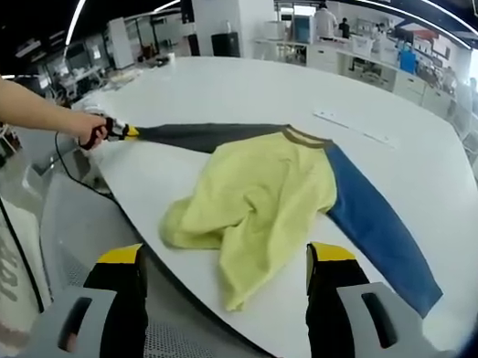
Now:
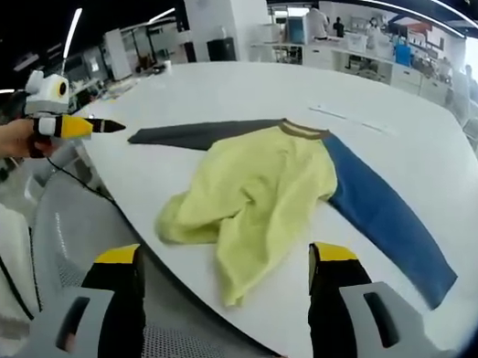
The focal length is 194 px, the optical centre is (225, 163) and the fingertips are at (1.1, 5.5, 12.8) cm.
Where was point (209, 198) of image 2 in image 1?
[213, 205]
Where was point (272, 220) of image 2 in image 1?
[274, 230]
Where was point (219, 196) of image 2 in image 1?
[223, 203]
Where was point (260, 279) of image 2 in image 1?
[261, 286]
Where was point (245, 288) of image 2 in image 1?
[246, 295]
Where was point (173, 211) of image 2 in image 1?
[177, 217]
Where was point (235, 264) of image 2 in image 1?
[237, 272]
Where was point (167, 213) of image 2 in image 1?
[172, 218]
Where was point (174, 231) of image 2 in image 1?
[178, 237]
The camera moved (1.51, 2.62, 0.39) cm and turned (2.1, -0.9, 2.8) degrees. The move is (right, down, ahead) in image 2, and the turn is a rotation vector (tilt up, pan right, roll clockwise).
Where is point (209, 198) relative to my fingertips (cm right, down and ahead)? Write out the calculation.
In image 1: (213, 205)
Lens distortion: small
With the camera's turn undone = (213, 205) rotated by (-2.1, 0.9, -2.8) degrees = (218, 213)
Shift in y = 213 − 198 = 15 px
Pixels from centre = 213 − 163 = 50 px
Depth = (focal length × move down − pixels from centre × move ahead) / shift = (194 × 2.62 − 50 × 0.39) / 15 = (508.28 − 19.5) / 15 = 488.78 / 15 = 32.6 cm
Right of the camera = (x − centre x) × depth / focal length = (209 − 225) × 32.6 / 194 = -2.7 cm
Down from the camera = (y − centre y) × depth / focal length = (198 − 163) × 32.6 / 194 = 5.9 cm
Offset = (right, down, depth) − fingertips = (-2.7, 5.9, 32.6) − (1.1, 5.5, 12.8) = (-3.8, 0.4, 19.8) cm
Is that point where the fingertips would close? no
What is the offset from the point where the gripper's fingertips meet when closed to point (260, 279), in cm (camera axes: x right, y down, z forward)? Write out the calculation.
In image 1: (261, 286)
Lens distortion: too large to triangulate
Depth by eye ≈ 21.9 cm
Right of the camera ≈ 4.6 cm
Down from the camera ≈ 15.1 cm
Offset = (right, down, depth) − fingertips = (4.6, 15.1, 21.9) − (1.1, 5.5, 12.8) = (3.5, 9.6, 9.1) cm
Is that point where the fingertips would close? no
